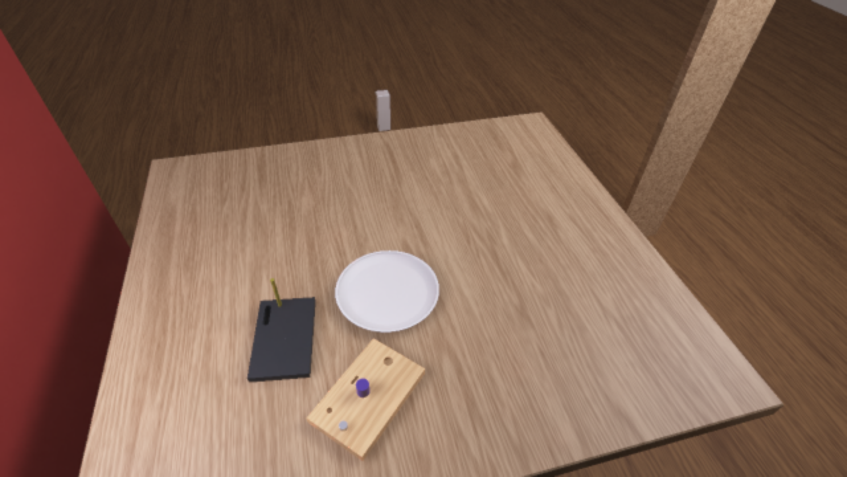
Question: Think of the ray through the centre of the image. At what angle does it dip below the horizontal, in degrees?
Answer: 45°

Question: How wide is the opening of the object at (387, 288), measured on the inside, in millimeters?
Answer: 147 mm

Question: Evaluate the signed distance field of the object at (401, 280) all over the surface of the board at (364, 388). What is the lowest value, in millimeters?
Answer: 12 mm

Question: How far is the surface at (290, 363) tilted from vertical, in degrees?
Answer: 90°

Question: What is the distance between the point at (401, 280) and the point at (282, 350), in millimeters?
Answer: 201 mm

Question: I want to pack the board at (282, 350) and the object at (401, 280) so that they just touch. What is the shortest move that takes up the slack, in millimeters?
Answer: 30 mm

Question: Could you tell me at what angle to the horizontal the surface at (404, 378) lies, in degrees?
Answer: 0°

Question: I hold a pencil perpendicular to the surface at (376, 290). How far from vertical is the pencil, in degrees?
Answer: 0°

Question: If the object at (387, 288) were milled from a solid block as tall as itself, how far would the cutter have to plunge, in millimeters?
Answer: 9 mm

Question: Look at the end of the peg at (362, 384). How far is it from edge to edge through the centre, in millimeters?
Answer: 16 mm

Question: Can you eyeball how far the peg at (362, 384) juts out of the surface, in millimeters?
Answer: 18 mm

